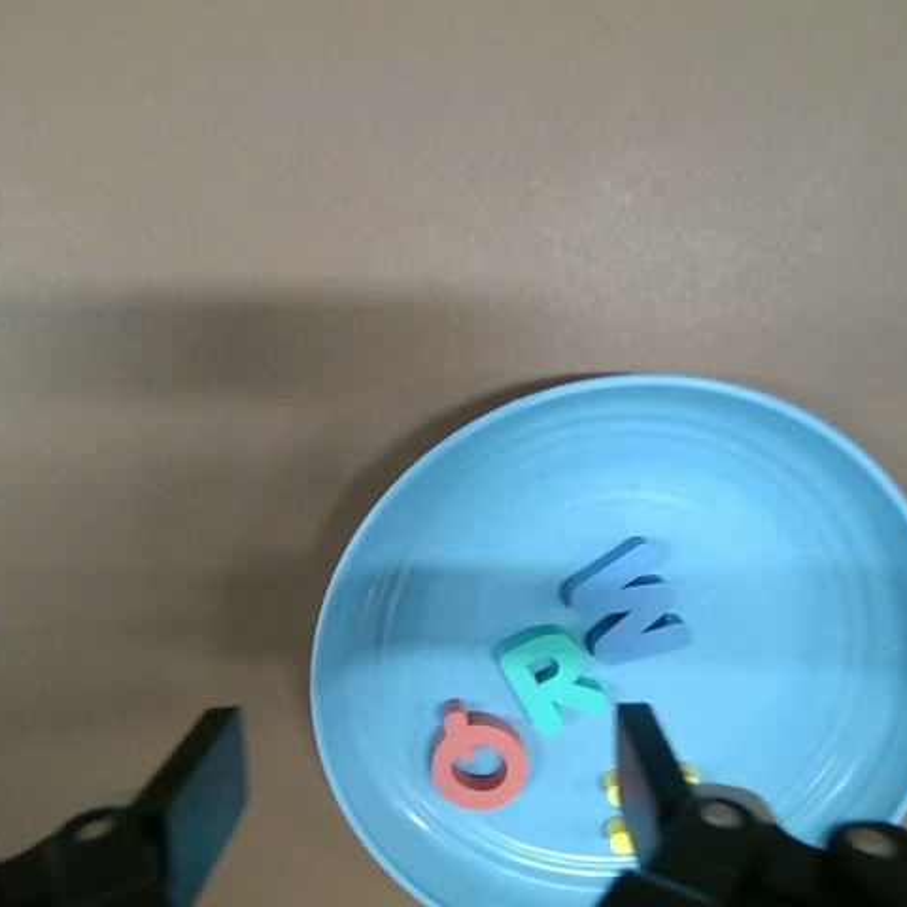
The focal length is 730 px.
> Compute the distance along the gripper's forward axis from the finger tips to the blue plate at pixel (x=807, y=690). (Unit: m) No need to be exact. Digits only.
0.08
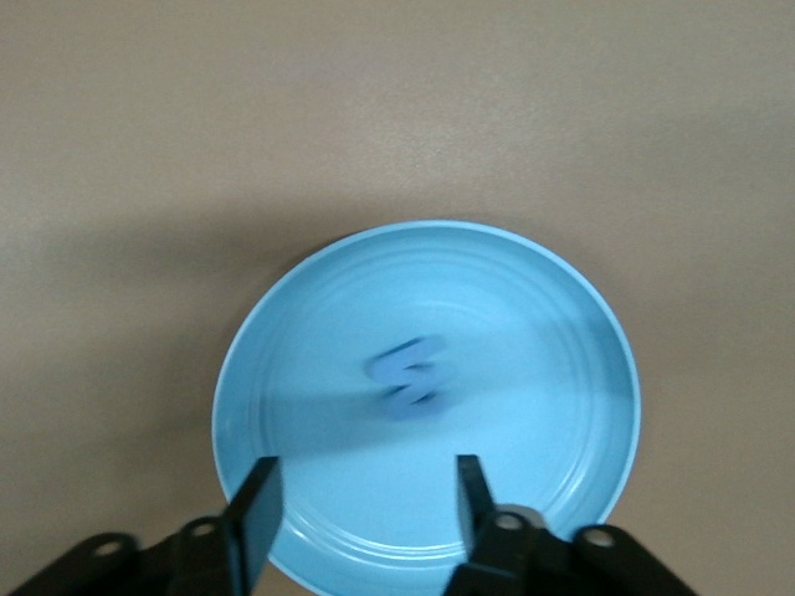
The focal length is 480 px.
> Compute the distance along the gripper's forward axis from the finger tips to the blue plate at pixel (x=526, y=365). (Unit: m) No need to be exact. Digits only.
0.08
